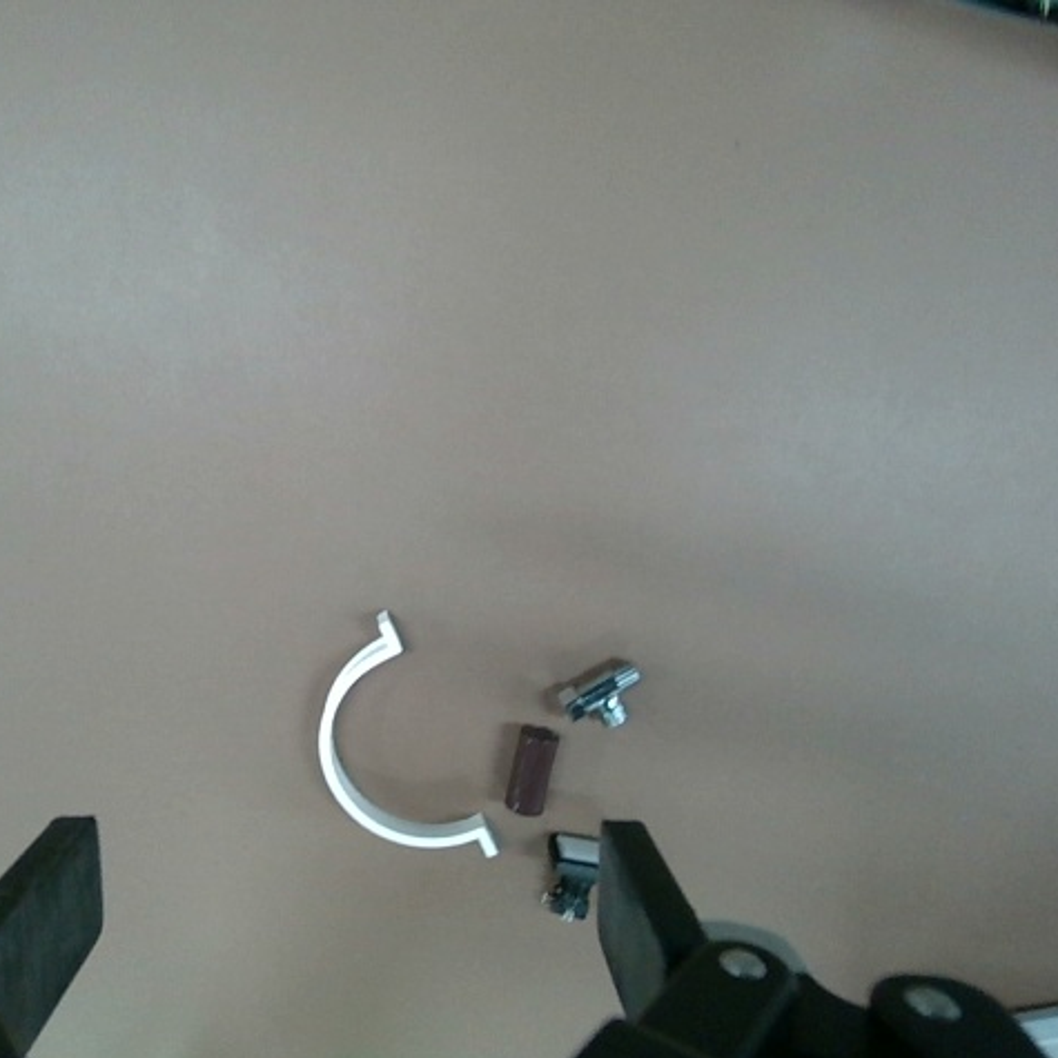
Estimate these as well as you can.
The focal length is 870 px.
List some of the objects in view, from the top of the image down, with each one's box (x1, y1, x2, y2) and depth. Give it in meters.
white curved plastic part: [319, 610, 499, 858]; 0.638 m
silver metal fitting: [557, 659, 641, 728]; 0.623 m
dark brown cylinder: [506, 724, 559, 815]; 0.624 m
black metal connector: [543, 833, 599, 922]; 0.636 m

